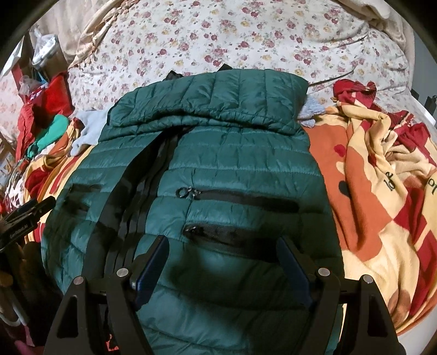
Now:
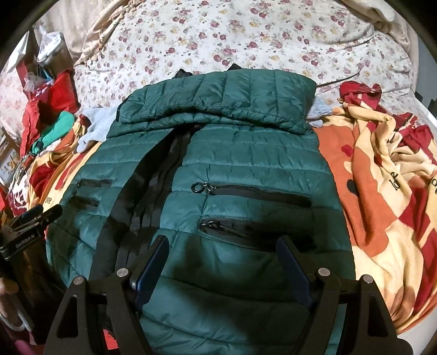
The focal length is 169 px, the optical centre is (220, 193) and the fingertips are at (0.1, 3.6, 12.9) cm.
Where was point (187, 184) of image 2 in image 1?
[172, 189]
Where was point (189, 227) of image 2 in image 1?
[173, 233]
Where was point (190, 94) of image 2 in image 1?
[178, 96]
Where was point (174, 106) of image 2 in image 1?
[162, 110]
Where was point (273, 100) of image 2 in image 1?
[262, 100]
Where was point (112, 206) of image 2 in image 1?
[101, 211]
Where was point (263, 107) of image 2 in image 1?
[251, 108]
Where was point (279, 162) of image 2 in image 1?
[266, 165]
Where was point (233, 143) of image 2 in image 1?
[220, 146]
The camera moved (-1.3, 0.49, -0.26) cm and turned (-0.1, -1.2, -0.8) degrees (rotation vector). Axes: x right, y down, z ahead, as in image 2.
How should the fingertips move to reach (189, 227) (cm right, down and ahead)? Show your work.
In image 1: (173, 233)
Lens distortion: too large to triangulate
Estimated depth ≈ 16.2 cm
Right of the camera = (x - centre x) * depth / focal length = (189 - 220) * 16.2 / 169 = -3.0 cm
Down from the camera = (y - centre y) * depth / focal length = (227 - 193) * 16.2 / 169 = 3.3 cm
Offset = (right, down, depth) - fingertips = (-3.0, 3.3, 16.2) - (0.1, 3.6, 12.9) = (-3.1, -0.3, 3.3) cm
Between the fingers? no
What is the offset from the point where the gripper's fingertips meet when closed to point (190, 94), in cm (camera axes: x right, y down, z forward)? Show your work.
In image 1: (178, 96)
Lens distortion: too large to triangulate
Estimated depth ≈ 25.9 cm
Right of the camera ≈ -5.3 cm
Down from the camera ≈ -17.6 cm
Offset = (right, down, depth) - fingertips = (-5.3, -17.6, 25.9) - (0.1, 3.6, 12.9) = (-5.4, -21.2, 13.0) cm
Between the fingers? no
